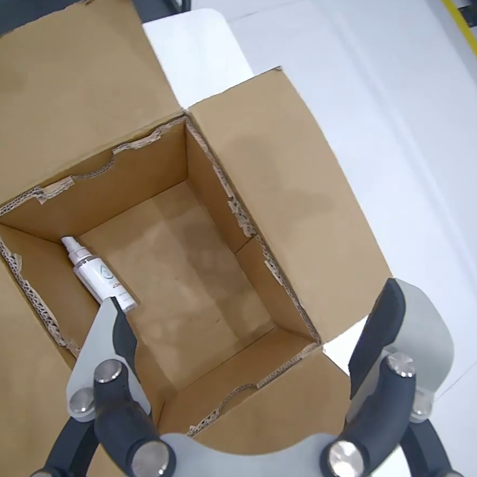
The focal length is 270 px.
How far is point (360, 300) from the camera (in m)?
0.315
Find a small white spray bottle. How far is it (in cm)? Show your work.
Position in the image: (95, 275)
Endpoints: (84, 284), (106, 266)
Apparent size = sqrt((106 - 84)^2 + (284 - 266)^2) = 28 px
Actual size: about 3.6 cm
Depth = focal length * actual size / apparent size = 270 * 3.6 / 28 = 34.7 cm
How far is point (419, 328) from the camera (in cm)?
8.1
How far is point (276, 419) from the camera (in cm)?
24.7
